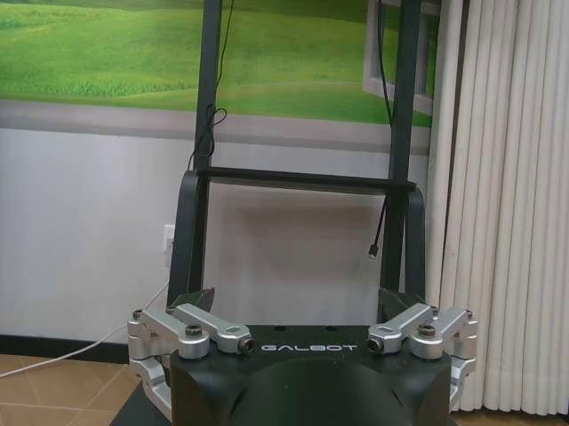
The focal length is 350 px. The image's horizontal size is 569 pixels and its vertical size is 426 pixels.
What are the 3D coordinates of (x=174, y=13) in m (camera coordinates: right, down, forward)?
(-0.311, -0.598, 1.021)

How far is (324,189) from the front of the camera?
0.883 m

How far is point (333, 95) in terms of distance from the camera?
3.361 feet

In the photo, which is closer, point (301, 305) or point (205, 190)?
point (205, 190)

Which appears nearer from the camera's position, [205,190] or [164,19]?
[205,190]

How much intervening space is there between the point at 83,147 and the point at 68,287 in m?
0.426

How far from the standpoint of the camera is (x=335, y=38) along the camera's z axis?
1.019 meters

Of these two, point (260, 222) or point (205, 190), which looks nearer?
point (205, 190)

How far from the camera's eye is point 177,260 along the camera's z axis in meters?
0.756

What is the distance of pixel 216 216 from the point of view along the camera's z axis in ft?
3.418

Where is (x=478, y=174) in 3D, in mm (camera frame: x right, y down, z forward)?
(508, -106, 886)

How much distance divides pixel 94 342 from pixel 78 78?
2.616 ft

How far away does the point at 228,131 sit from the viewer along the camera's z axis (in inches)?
40.66

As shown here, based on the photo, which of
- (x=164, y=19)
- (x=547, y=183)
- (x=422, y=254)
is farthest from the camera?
(x=164, y=19)

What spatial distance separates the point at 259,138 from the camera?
103.2cm

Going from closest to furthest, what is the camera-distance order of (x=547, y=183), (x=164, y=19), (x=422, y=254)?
(x=422, y=254)
(x=547, y=183)
(x=164, y=19)

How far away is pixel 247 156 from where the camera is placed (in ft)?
3.397

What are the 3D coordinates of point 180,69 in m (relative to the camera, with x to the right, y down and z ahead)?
(-0.296, -0.434, 1.027)

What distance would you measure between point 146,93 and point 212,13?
12.18 inches

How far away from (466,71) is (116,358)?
127.3 cm

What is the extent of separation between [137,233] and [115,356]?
0.379m

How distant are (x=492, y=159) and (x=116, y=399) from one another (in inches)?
44.75

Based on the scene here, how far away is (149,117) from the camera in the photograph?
103.3 centimetres
